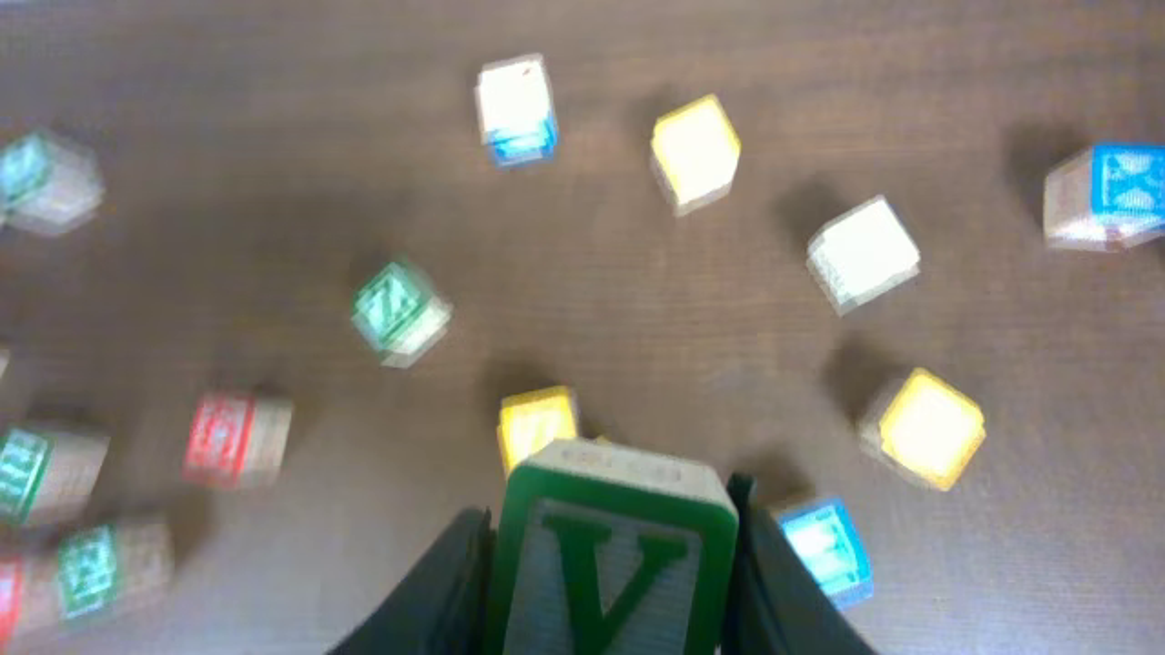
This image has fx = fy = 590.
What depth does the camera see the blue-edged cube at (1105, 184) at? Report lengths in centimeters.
I'd say 24.3 cm.

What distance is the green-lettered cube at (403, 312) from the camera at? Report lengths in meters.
0.274 m or so.

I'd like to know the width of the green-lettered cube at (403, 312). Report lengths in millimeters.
Best guess: 38 mm.

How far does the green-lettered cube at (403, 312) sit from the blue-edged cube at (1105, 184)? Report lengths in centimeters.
They're about 30.6 cm apart.

